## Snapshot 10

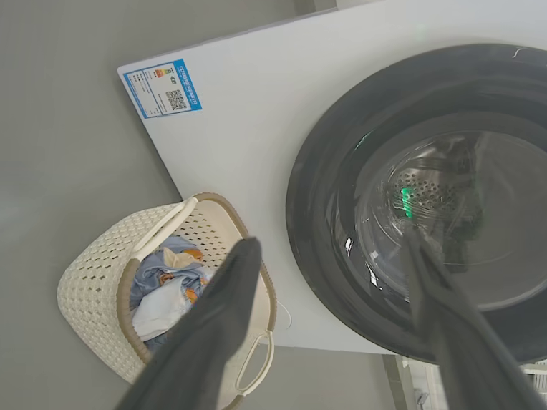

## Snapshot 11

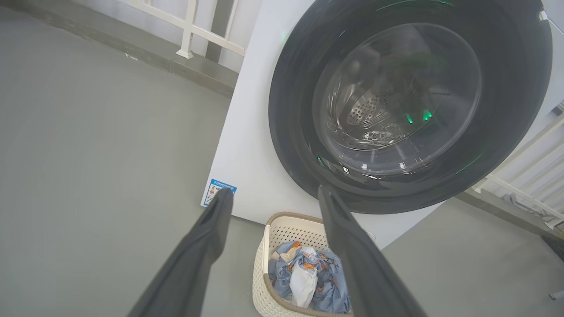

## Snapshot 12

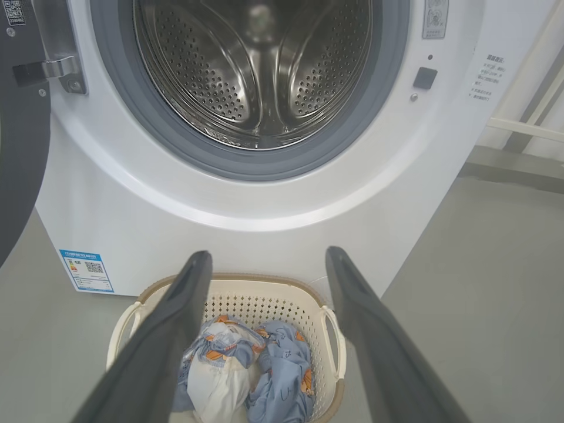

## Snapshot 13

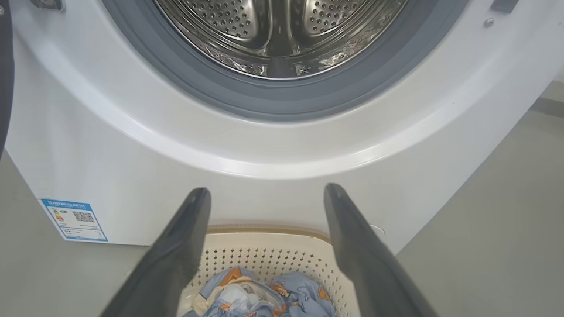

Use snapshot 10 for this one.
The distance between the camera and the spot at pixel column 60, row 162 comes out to 0.480 m.
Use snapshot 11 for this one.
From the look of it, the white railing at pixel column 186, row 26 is 1.036 m from the camera.
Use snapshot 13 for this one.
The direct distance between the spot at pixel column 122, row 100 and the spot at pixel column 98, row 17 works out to 0.087 m.
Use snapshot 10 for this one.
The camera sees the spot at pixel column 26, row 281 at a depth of 0.442 m.
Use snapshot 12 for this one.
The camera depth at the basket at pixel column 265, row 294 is 0.505 m.
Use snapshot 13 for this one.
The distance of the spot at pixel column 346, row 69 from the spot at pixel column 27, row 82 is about 0.319 m.
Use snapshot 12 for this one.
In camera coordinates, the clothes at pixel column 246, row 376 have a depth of 0.431 m.
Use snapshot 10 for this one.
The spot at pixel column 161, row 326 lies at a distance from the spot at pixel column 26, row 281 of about 0.158 m.
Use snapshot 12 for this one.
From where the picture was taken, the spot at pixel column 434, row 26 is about 0.302 m away.
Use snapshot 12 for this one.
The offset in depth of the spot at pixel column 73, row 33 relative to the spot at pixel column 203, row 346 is -0.132 m.
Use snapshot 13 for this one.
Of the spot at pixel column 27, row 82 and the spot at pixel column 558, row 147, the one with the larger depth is the spot at pixel column 558, row 147.
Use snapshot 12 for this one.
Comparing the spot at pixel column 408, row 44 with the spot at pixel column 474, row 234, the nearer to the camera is the spot at pixel column 408, row 44.
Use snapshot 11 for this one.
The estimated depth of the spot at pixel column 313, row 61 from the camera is 0.362 m.
